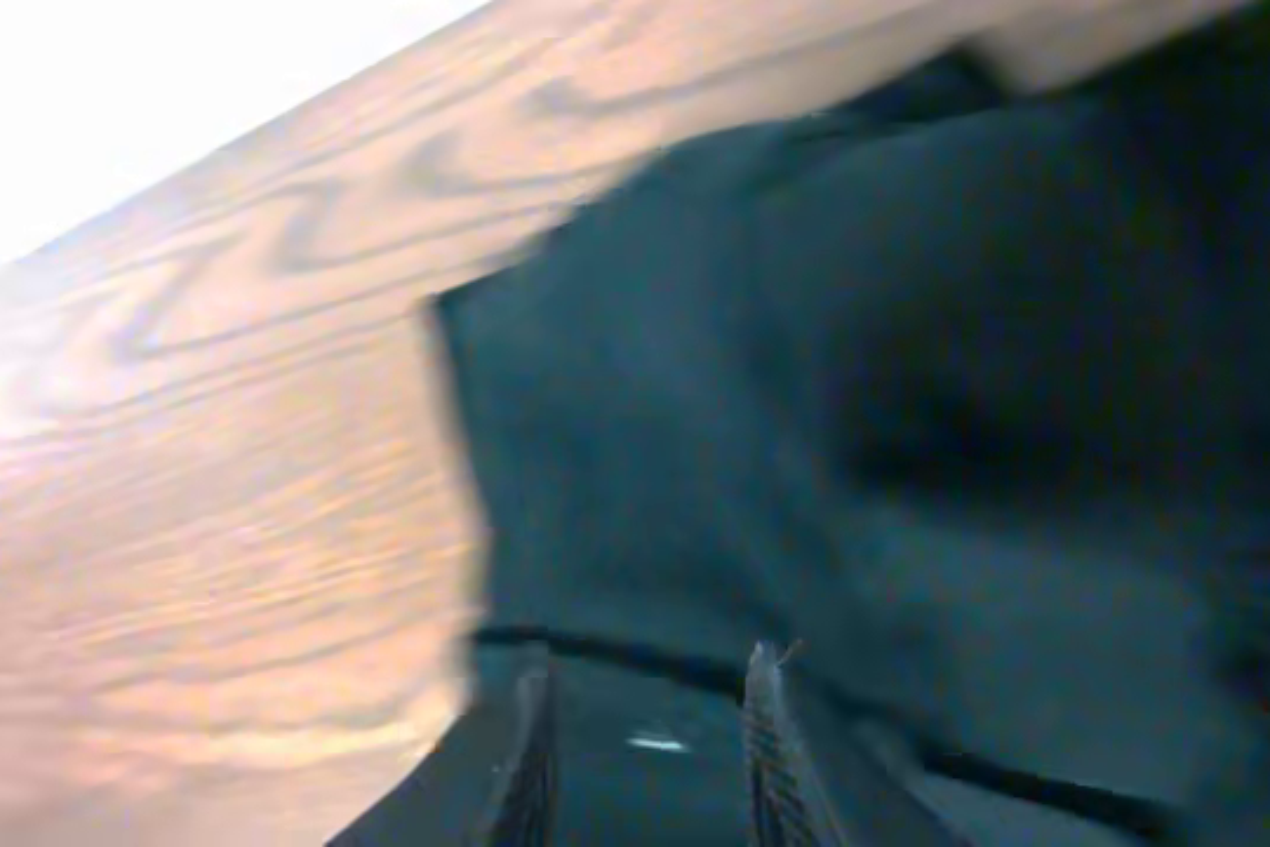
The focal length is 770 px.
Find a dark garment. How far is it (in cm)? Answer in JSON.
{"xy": [925, 389], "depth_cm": 25.1}
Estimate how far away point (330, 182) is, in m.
0.40
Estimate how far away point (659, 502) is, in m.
0.29
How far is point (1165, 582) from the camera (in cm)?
22.2
